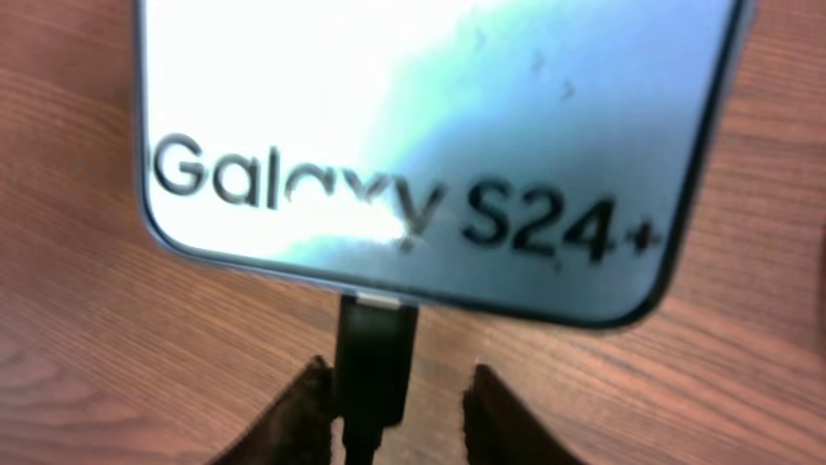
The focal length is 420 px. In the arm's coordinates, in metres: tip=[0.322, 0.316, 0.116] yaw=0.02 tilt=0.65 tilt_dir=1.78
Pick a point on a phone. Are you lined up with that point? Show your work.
Phone: pixel (417, 153)
Going straight down, the gripper lands at: (408, 384)
Gap right in the image ≈ 0.008 m
Gap up in the image ≈ 0.035 m
Image right, in the arm's axes = (cos(yaw), sin(yaw)) = (cos(0.02), sin(0.02)) = (1.000, 0.020)
Image up, in the arm's axes = (-sin(yaw), cos(yaw)) = (-0.020, 1.000)
Move = gap right × image right + gap up × image up = 0.008 × (1.000, 0.020) + 0.035 × (-0.020, 1.000) = (0.007, 0.035) m
Goal = tip + move = (0.322, 0.316) + (0.007, 0.035) = (0.329, 0.351) m
Distance to move = √(0.007² + 0.035²) = 0.036 m
Lined up (within 0.02 m)? 0.036 ≥ 0.02, so no
